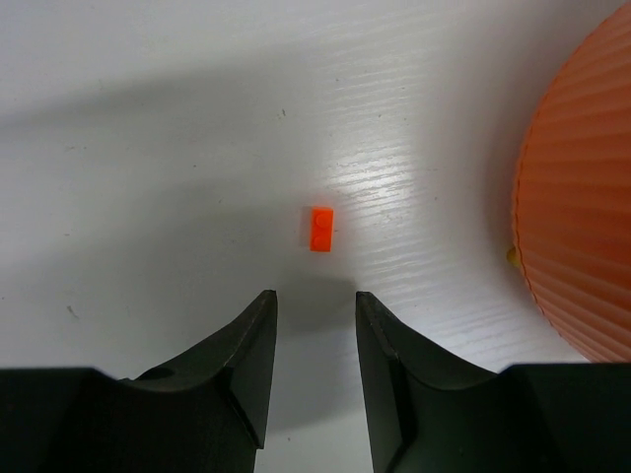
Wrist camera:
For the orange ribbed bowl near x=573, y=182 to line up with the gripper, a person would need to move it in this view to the left.
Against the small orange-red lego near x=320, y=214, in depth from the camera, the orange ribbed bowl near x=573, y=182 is closer.
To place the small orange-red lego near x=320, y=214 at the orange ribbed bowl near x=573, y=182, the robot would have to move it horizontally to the right in the image.
